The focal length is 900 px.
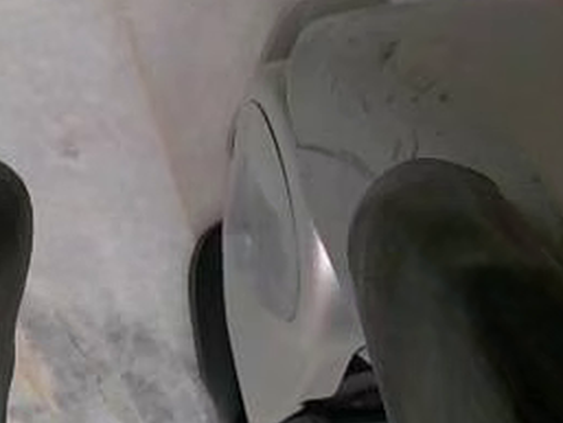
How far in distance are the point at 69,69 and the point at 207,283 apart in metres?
0.160

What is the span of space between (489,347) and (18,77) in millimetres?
511

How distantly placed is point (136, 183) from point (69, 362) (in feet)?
0.400

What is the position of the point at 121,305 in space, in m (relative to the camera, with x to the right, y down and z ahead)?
(-0.101, 0.060, 0.558)

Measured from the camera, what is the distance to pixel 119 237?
55.6 centimetres

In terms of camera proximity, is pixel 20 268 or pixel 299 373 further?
pixel 299 373

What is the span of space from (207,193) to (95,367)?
5.14 inches

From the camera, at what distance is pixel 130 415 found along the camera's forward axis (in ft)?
1.841

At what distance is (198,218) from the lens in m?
0.562

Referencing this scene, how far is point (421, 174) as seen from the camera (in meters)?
0.104

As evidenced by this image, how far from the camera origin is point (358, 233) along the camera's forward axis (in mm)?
105

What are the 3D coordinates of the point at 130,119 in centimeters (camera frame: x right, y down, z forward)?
(-9.5, -5.7, 55.3)

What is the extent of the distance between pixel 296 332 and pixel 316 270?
2.8 cm

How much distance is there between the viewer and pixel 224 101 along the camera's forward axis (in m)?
0.561

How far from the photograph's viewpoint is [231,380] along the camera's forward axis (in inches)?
21.55

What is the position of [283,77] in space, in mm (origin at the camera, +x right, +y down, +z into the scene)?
(0, -37, 252)

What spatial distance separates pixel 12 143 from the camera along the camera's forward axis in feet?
1.783

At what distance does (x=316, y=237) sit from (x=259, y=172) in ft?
0.137

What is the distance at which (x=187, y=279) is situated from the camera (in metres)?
0.563
